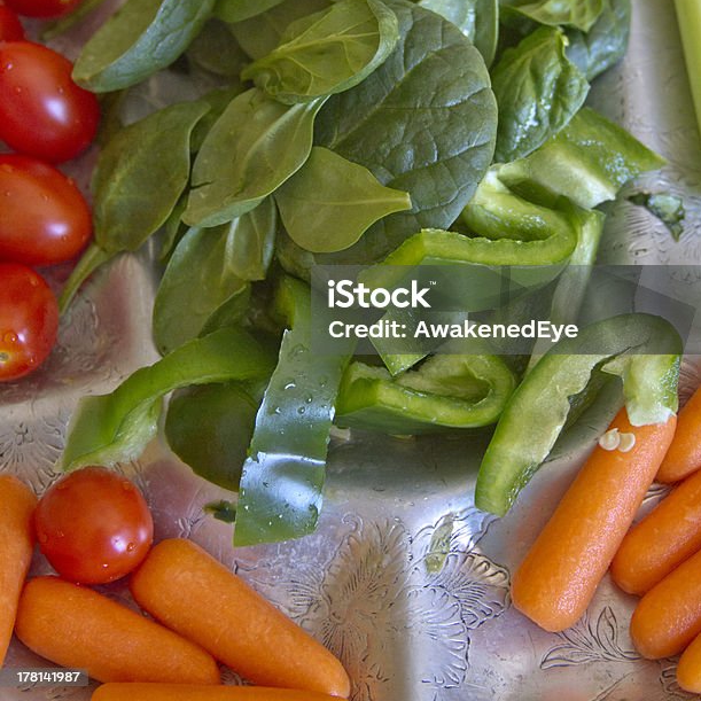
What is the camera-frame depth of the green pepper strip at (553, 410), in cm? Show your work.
Opposite edges: (478, 471), (682, 348)
True span across the line of sight: about 5.2 cm
Span in pixels = sqrt((682 - 478)^2 + (471 - 348)^2) = 238 px
Focal length: about 1990 px
Depth = focal length * true span / span in pixels = 1990 * 5.2 / 238 = 43.5 cm
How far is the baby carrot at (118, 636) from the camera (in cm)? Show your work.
Opposite edges: (20, 600), (218, 683)
True span across the line of sight: about 4.5 cm
Span in pixels = sqrt((218 - 20)^2 + (683 - 600)^2) = 215 px
Depth = focal length * true span / span in pixels = 1990 * 4.5 / 215 = 41.7 cm
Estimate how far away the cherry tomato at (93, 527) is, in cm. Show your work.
Opposite edges: (33, 527), (153, 527)
True span across the line of sight: about 2.6 cm
Span in pixels = 153 - 33 = 120 px
Depth = focal length * true span / span in pixels = 1990 * 2.6 / 120 = 43.1 cm
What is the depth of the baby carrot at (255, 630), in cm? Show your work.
Opposite edges: (151, 551), (342, 700)
True span across the line of sight: about 5.2 cm
Span in pixels = sqrt((342 - 151)^2 + (700 - 551)^2) = 242 px
Depth = focal length * true span / span in pixels = 1990 * 5.2 / 242 = 42.8 cm
